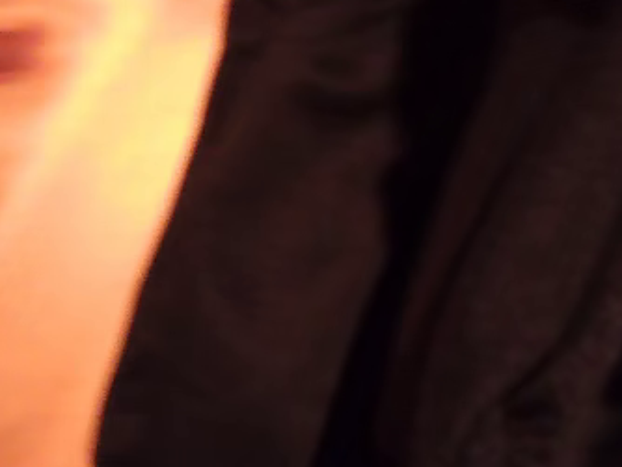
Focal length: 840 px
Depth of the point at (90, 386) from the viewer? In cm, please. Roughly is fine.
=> 26 cm
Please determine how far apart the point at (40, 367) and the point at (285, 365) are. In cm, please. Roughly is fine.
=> 7 cm
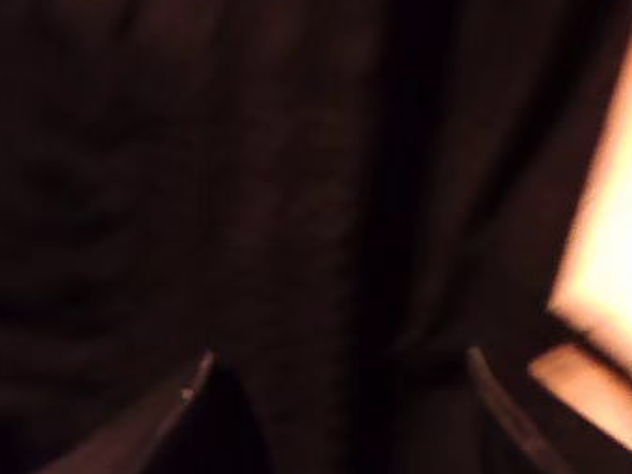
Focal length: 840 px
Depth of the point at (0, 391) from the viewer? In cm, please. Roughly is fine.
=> 21 cm
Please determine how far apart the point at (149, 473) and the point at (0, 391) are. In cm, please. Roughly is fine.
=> 12 cm
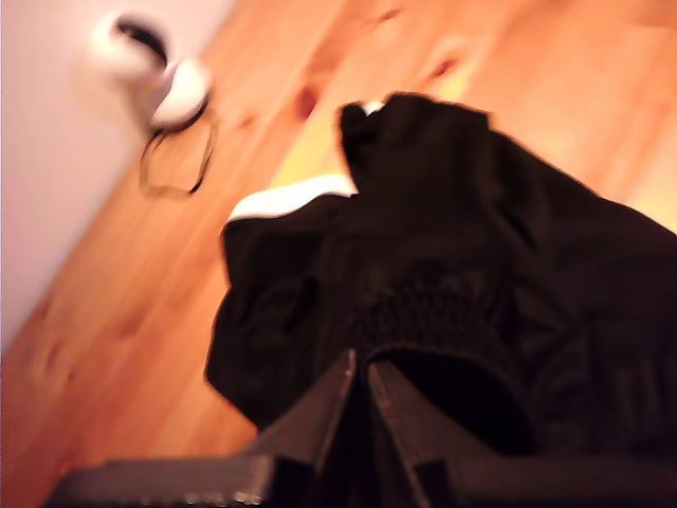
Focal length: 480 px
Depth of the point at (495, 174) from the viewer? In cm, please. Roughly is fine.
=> 31 cm
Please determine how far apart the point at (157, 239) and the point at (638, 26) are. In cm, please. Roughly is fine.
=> 47 cm
